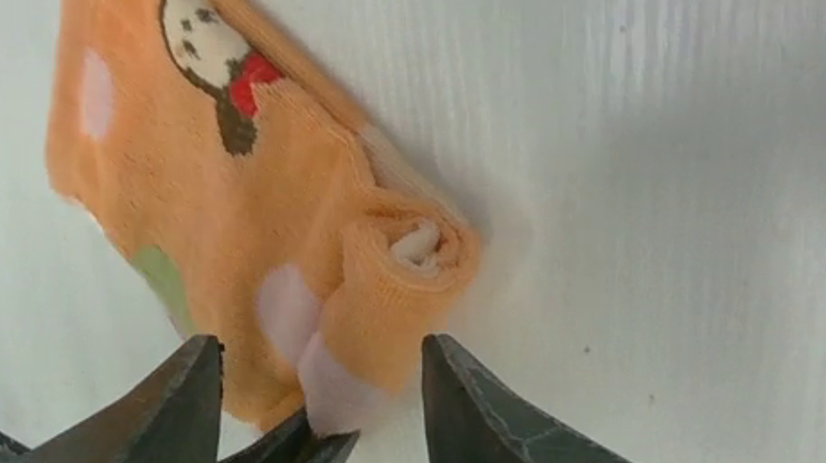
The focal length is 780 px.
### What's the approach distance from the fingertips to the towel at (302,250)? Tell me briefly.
Something like 8.6 centimeters.

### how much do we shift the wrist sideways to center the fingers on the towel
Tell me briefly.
From here, 0.7 centimeters left.

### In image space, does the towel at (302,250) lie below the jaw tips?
No.

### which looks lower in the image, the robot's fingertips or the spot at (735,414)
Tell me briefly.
The spot at (735,414) is lower in the image.

